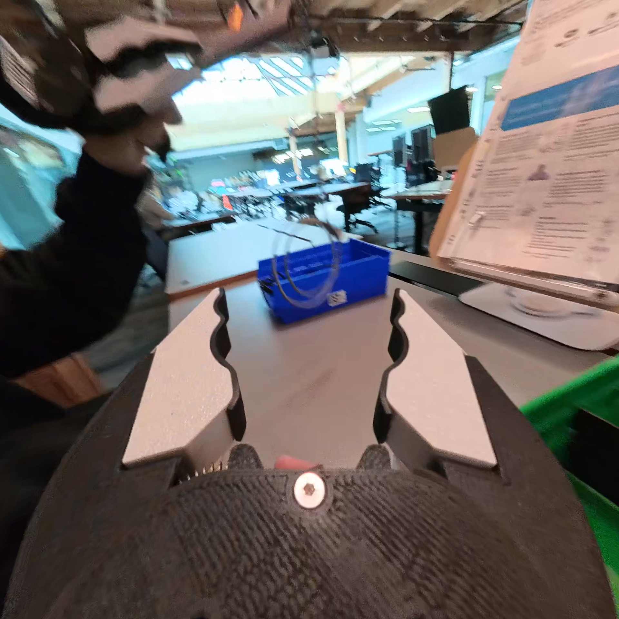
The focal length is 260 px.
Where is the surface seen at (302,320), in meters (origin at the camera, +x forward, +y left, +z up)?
(0.581, 0.015, -0.025)

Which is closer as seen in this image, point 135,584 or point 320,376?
point 135,584

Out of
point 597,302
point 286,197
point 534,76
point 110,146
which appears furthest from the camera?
point 286,197

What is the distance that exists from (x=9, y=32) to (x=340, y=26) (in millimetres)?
4816

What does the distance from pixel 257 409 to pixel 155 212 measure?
336.5cm

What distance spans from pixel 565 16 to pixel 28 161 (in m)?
6.422

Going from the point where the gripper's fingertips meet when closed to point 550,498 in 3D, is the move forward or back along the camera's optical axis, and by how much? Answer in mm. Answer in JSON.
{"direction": "back", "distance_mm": 101}

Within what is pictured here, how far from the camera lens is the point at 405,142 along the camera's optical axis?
2762 millimetres

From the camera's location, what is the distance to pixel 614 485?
211 millimetres

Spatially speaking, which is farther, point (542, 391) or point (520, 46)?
point (520, 46)

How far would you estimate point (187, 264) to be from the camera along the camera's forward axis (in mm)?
1128

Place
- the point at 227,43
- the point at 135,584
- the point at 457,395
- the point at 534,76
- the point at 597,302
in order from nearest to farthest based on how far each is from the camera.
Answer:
the point at 135,584 < the point at 457,395 < the point at 227,43 < the point at 597,302 < the point at 534,76

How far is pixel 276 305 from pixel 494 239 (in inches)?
15.90

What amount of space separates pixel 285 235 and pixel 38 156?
578.5cm

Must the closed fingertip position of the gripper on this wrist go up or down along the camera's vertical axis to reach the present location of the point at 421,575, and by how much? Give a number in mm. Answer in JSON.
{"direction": "down", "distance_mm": 55}

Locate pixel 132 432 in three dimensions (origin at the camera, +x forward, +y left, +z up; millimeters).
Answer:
(63, 43, -30)

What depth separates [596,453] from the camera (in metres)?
0.215

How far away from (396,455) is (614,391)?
29.9 centimetres

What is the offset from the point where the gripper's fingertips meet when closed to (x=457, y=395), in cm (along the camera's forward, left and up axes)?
(-8.0, -4.1, -3.9)

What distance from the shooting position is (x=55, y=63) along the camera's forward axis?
23.8cm

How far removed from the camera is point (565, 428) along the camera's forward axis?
8.75 inches

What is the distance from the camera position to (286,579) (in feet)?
0.130

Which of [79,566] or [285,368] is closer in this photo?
[79,566]

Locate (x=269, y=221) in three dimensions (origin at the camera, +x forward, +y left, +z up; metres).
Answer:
(1.945, 0.301, 0.663)

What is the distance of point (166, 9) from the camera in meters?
3.583

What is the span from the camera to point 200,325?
9.9 centimetres

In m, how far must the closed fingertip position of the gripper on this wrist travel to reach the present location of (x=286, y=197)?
4.893
